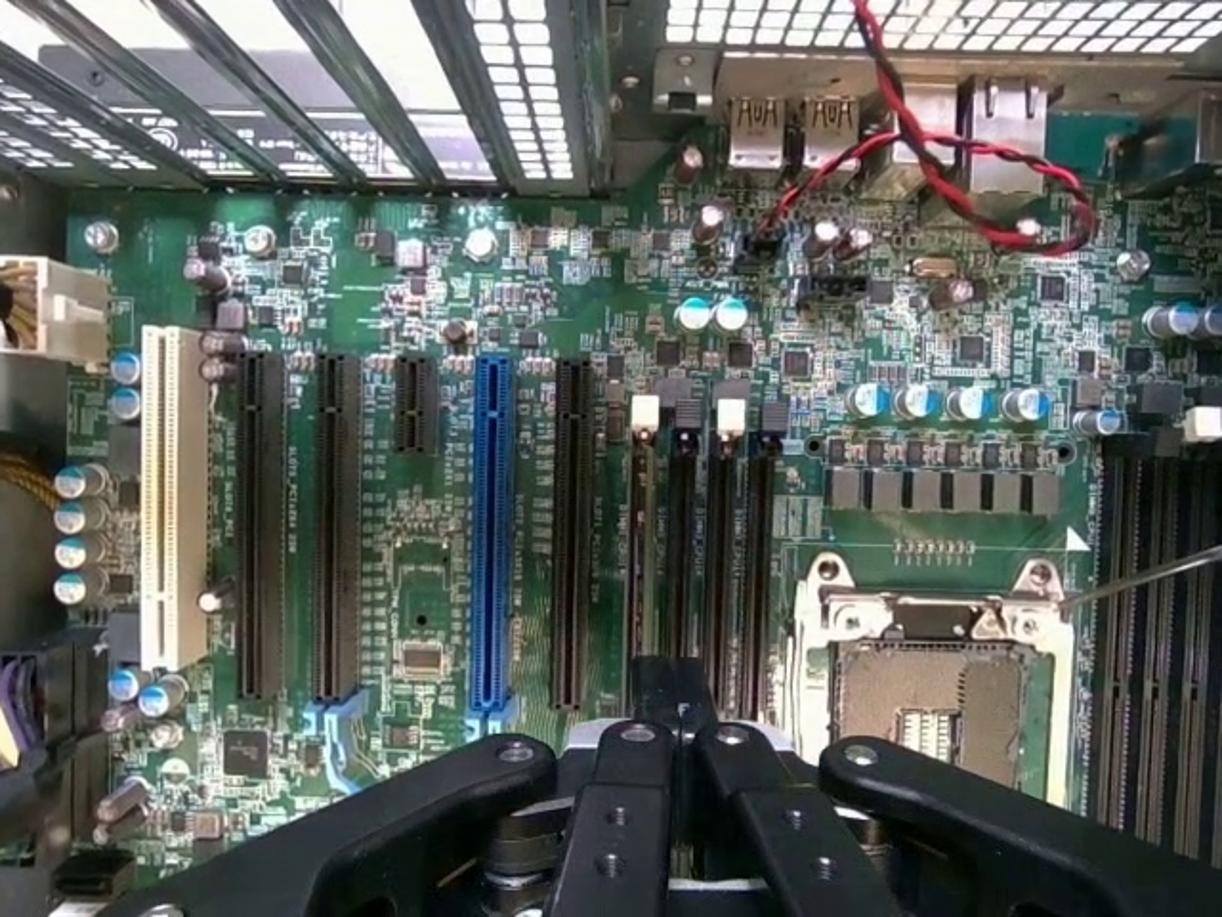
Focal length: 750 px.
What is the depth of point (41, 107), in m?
0.150
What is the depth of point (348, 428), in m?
0.195
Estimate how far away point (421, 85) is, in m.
0.138
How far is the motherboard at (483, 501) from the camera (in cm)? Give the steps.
Real size ≈ 27.0 cm
Endpoints: (76, 532), (1101, 456)
Apparent size = √((1101 − 76)² + (532 − 456)²) = 1028 px
Depth = focal length × real size ÷ apparent size = 750 × 27.0 ÷ 1028 = 19.7 cm
